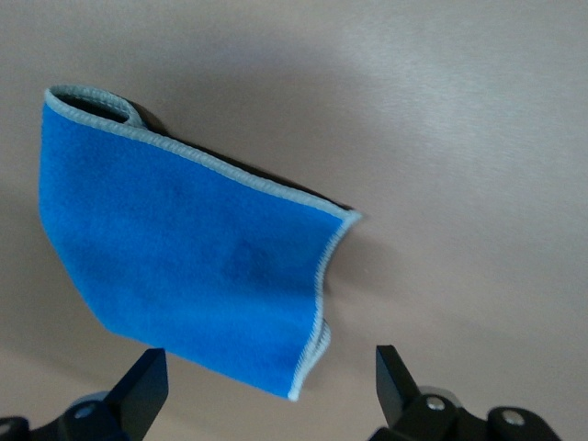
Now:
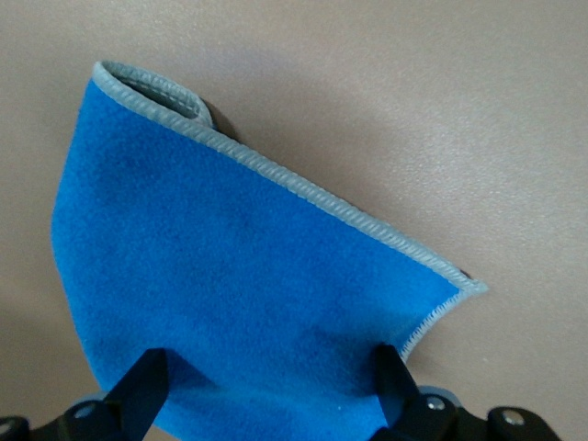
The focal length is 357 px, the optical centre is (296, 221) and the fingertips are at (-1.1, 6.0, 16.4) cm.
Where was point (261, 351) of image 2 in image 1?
[202, 280]
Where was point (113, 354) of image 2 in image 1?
[104, 298]
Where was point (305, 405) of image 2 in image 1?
[244, 313]
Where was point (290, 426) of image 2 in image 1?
[239, 332]
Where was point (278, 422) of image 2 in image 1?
[230, 329]
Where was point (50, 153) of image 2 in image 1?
[25, 155]
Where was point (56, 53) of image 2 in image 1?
[8, 76]
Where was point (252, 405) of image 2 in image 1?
[208, 319]
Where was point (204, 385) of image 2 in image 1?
[171, 311]
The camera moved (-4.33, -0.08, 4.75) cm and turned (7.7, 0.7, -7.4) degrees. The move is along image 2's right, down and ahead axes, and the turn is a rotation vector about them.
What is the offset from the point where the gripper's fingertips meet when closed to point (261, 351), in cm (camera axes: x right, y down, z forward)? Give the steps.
Same point in image 1: (202, 280)
Lens distortion: small
Corrected for the turn = (202, 280) rotated by (-7.7, -0.7, 7.4) degrees = (184, 317)
Shift in x = 184 - 261 = -77 px
Pixels from centre = 184 - 296 = -112 px
Depth = (focal length * move right - pixels from centre * move ahead) / shift = (357 * (-4.33) - (-112) * 4.75) / (-77) = (-1545.81 - (-532)) / (-77) = -1013.81 / (-77) = 13.2 cm
Right of the camera = (x - centre x) * depth / focal length = (261 - 296) * 13.2 / 357 = -1.3 cm
Down from the camera = (y - centre y) * depth / focal length = (351 - 221) * 13.2 / 357 = 4.8 cm
Offset = (right, down, depth) - fingertips = (-1.3, 4.8, 13.2) - (-1.1, 6.0, 16.4) = (-0.2, -1.2, -3.2) cm
Would closing now pinch that exact spot? maybe
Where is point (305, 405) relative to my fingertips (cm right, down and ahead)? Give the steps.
Same point in image 1: (244, 313)
Lens distortion: small
Corrected for the turn = (244, 313) rotated by (-7.7, -0.7, 7.4) degrees = (222, 358)
Shift in x = 222 - 305 = -83 px
Pixels from centre = 222 - 296 = -74 px
Depth = (focal length * move right - pixels from centre * move ahead) / shift = (357 * (-4.33) - (-74) * 4.75) / (-83) = (-1545.81 - (-351.5)) / (-83) = -1194.31 / (-83) = 14.4 cm
Right of the camera = (x - centre x) * depth / focal length = (305 - 296) * 14.4 / 357 = 0.4 cm
Down from the camera = (y - centre y) * depth / focal length = (405 - 221) * 14.4 / 357 = 7.4 cm
Offset = (right, down, depth) - fingertips = (0.4, 7.4, 14.4) - (-1.1, 6.0, 16.4) = (1.5, 1.4, -2.0) cm
Would closing now pinch that exact spot? maybe
